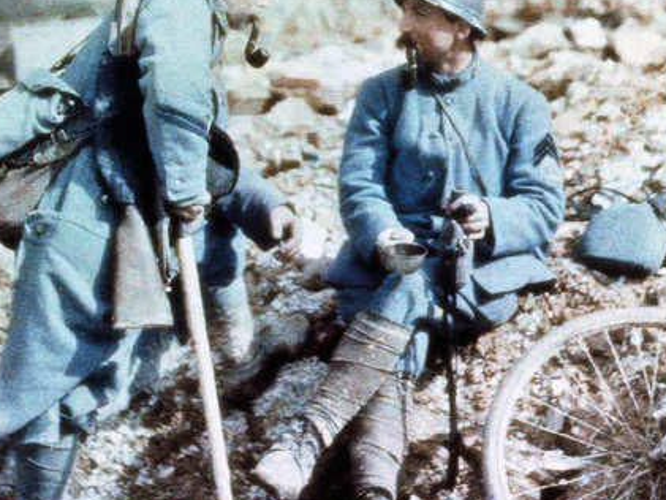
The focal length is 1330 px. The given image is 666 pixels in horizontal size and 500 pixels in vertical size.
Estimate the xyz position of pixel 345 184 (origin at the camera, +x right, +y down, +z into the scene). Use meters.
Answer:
(0.04, -0.22, 4.48)

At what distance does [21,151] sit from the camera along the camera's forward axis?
3939 mm

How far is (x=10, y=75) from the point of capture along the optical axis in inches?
363

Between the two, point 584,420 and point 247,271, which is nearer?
point 584,420

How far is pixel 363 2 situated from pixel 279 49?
2.09 feet

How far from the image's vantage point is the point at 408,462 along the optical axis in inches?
177

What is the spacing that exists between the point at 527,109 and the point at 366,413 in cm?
118

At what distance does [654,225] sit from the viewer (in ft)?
15.4

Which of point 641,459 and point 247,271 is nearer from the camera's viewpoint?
point 641,459

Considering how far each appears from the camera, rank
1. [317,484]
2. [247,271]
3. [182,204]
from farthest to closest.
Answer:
[247,271]
[317,484]
[182,204]

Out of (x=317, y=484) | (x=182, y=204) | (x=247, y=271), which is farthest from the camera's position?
(x=247, y=271)

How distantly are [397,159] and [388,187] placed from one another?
11cm

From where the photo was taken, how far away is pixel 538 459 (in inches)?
171

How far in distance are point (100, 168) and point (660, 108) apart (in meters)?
3.03

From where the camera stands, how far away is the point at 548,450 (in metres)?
4.38

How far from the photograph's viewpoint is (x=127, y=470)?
475cm

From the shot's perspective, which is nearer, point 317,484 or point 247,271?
point 317,484

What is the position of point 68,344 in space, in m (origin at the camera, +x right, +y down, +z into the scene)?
(-0.78, 0.28, 3.95)

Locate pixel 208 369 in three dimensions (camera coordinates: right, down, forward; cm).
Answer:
(-36, 34, 384)

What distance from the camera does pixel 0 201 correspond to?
12.8 feet

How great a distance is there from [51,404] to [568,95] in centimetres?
340

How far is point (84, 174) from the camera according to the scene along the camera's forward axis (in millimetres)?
3957

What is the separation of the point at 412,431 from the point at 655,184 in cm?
148
